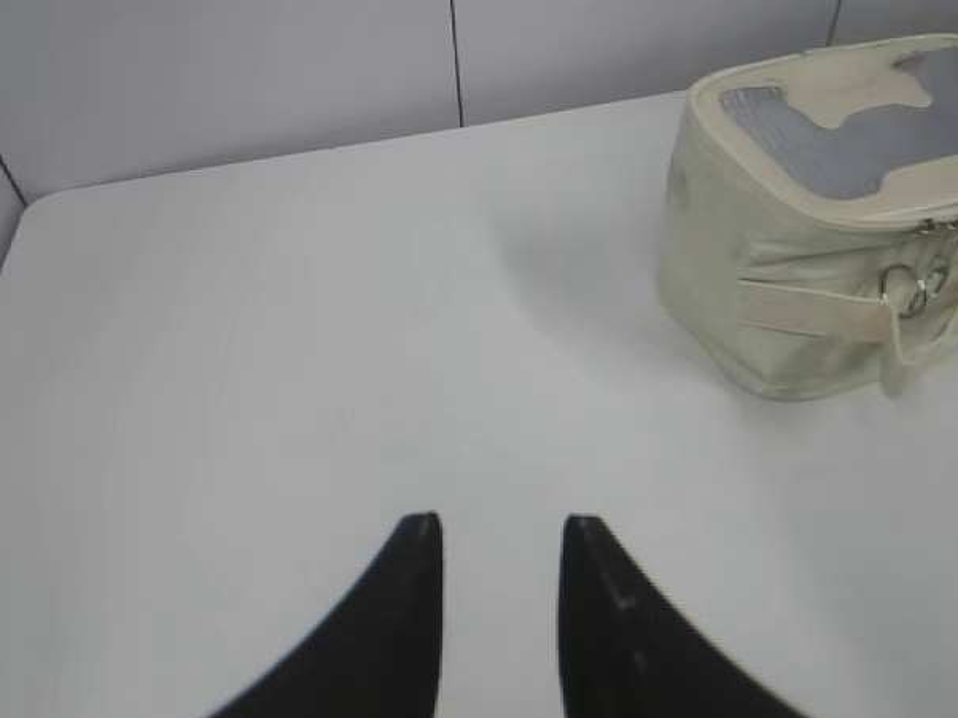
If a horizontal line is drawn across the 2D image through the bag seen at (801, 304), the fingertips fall below it.
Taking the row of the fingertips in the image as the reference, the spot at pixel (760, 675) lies below it.
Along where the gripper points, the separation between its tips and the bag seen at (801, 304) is 29.2 centimetres.
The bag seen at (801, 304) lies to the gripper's right.
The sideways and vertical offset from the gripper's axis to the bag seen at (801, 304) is 16.1 centimetres right and 4.6 centimetres down.
